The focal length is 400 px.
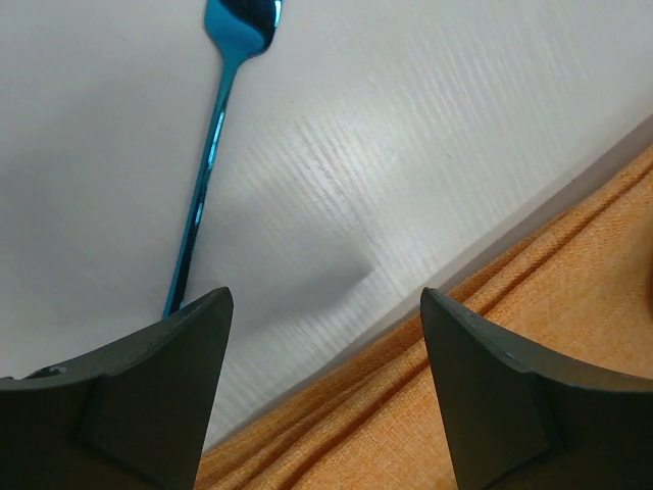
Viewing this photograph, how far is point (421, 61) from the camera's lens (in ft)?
0.526

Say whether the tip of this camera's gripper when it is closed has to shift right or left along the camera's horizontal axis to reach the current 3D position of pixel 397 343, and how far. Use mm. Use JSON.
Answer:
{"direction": "right", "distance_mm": 32}

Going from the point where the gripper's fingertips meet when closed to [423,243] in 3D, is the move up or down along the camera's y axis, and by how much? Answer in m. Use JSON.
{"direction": "up", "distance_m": 0.021}

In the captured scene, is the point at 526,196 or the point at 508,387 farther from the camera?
the point at 526,196

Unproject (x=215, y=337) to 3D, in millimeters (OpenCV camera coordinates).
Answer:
(-37, 28, 130)

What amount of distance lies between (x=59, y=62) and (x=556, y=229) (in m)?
0.201

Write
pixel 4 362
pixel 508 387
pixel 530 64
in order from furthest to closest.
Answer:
pixel 530 64, pixel 4 362, pixel 508 387

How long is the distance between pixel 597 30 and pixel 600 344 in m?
0.157

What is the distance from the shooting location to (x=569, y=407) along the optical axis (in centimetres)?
5.8

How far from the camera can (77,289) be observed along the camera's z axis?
0.461 feet

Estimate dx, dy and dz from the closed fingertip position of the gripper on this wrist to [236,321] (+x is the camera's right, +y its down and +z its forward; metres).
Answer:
(-0.036, 0.011, 0.011)

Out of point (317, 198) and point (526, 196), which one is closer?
point (317, 198)

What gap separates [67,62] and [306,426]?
0.519ft

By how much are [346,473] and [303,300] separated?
0.076 metres

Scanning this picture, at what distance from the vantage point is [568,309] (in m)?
0.198

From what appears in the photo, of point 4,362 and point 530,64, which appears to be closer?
point 4,362

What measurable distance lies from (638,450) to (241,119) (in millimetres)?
139

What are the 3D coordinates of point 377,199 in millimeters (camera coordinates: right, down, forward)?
(20, -22, 167)

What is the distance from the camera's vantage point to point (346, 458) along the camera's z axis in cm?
16.4

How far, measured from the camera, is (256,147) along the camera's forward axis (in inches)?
5.85

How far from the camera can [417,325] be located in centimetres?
18.1

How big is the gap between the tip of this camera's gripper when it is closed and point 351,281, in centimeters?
2.5

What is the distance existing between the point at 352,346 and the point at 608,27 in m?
0.187

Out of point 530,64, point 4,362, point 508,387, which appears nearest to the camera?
point 508,387

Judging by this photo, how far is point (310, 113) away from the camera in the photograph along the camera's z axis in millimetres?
152

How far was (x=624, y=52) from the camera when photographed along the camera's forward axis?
0.617ft

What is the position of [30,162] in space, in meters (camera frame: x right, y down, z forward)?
(-0.097, -0.029, 0.129)
